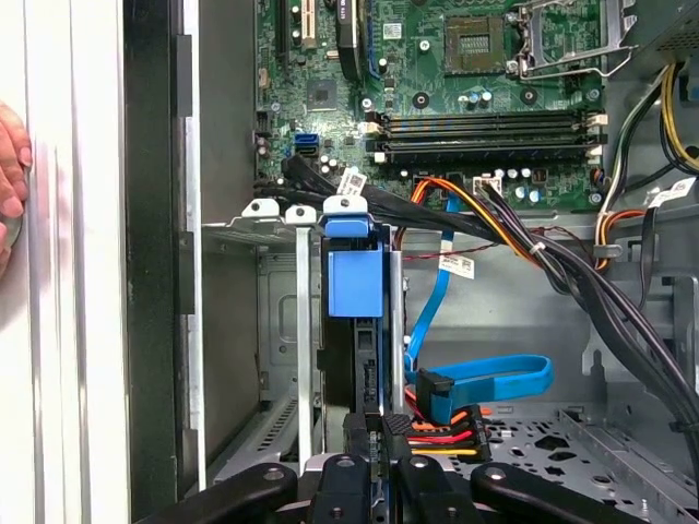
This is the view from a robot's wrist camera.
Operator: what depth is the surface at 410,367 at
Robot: ~23.8 centimeters.
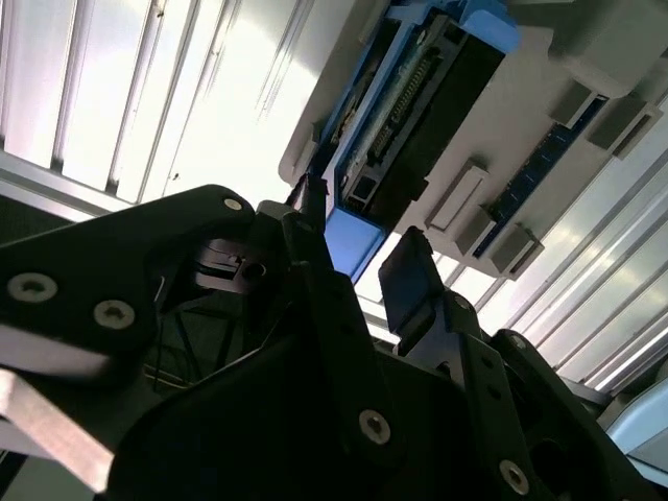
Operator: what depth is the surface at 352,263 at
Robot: ~15.5 centimeters.
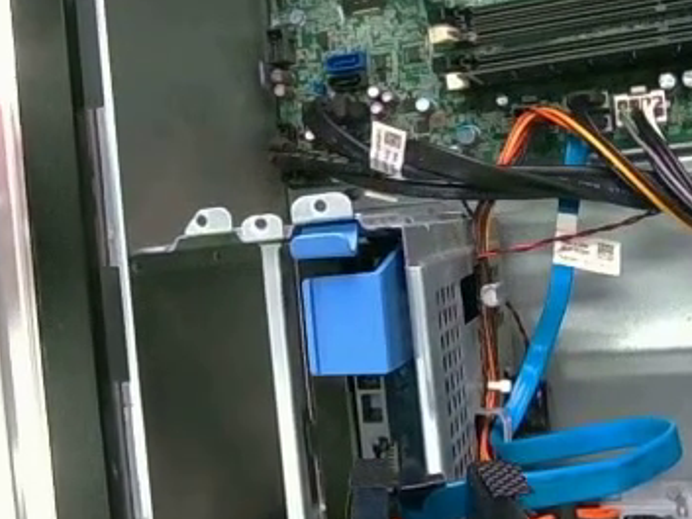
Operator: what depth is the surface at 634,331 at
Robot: ~33.3 centimeters.
